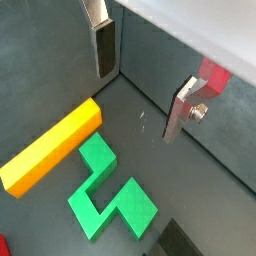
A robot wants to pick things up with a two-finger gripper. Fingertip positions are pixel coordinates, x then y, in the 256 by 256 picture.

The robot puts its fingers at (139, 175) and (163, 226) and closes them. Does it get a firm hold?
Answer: No

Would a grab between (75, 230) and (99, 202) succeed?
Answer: Yes

